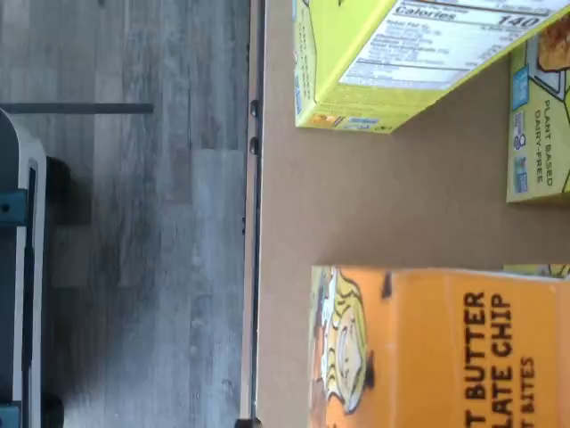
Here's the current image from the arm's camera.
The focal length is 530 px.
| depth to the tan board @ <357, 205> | 26.4 centimeters |
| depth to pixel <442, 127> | 27.2 centimeters |
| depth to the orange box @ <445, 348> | 11.2 centimeters |
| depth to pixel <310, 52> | 22.0 centimeters |
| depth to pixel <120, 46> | 98.4 centimeters |
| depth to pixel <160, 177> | 97.2 centimeters |
